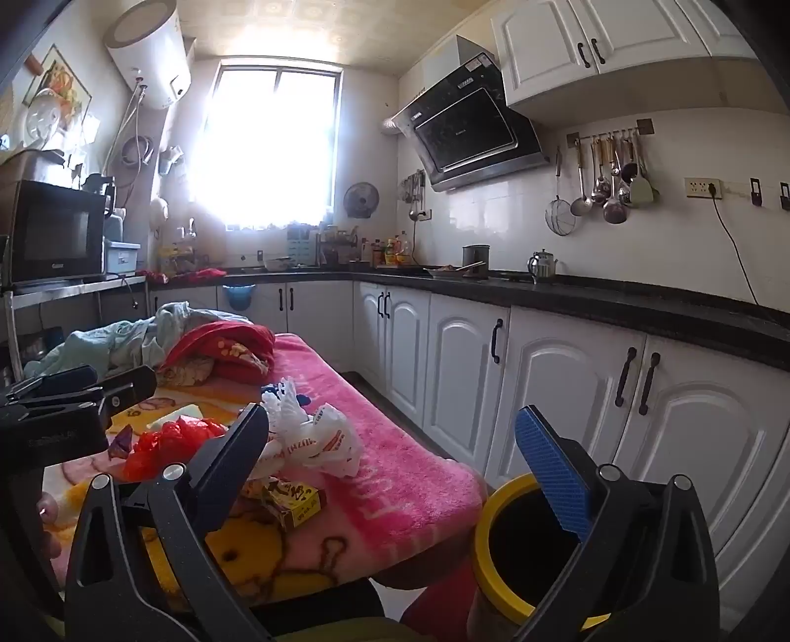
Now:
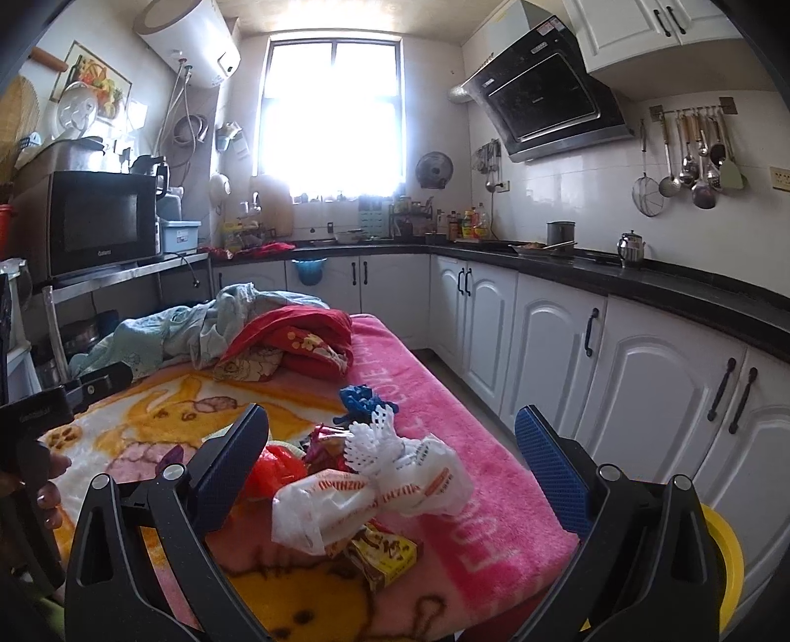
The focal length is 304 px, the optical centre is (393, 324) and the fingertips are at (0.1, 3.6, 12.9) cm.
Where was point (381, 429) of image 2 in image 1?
[283, 395]
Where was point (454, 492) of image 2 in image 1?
[345, 448]
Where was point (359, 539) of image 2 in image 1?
[273, 489]
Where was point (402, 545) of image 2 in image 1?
[305, 489]
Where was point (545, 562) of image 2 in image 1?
[437, 512]
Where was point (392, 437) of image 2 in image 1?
[295, 406]
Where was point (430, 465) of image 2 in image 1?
[326, 427]
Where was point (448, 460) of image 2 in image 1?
[341, 424]
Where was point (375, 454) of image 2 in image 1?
[279, 413]
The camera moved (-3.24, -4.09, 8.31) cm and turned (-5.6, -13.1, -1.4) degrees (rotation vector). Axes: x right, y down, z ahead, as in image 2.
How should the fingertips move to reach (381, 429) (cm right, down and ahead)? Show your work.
Match in image 1: (283, 395)
Lens distortion: small
With the camera's turn undone = (283, 395) rotated by (5.6, 13.1, 1.4) degrees = (357, 360)
Disparity in y = 360 - 429 = -69 px
Pixels from centre = 360 - 324 = 36 px
Depth = (focal length · move down - pixels from centre · move ahead) / disparity = (304 · (-4.09) - 36 · 8.31) / (-69) = (-1243.36 - 299.16) / (-69) = -1542.52 / (-69) = 22.4 cm
Right of the camera ≈ -0.9 cm
Down from the camera ≈ 8.1 cm
Offset = (right, down, depth) - fingertips = (-0.9, 8.1, 22.4) - (0.1, 3.6, 12.9) = (-1.0, 4.5, 9.5) cm
Is that point where the fingertips would close? no
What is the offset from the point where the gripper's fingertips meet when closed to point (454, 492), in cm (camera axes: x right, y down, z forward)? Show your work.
Match in image 1: (345, 448)
Lens distortion: too large to triangulate
Estimated depth ≈ 21.8 cm
Right of the camera ≈ 5.0 cm
Down from the camera ≈ 13.8 cm
Offset = (right, down, depth) - fingertips = (5.0, 13.8, 21.8) - (0.1, 3.6, 12.9) = (4.9, 10.2, 8.9) cm
Is that point where the fingertips would close? no
